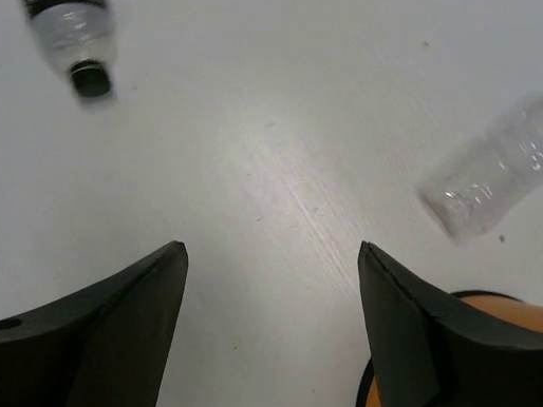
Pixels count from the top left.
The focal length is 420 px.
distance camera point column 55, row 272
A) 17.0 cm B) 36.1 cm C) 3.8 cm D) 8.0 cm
B) 36.1 cm

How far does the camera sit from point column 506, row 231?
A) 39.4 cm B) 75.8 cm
A) 39.4 cm

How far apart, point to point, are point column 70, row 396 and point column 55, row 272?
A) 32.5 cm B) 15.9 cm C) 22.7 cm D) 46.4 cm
A) 32.5 cm

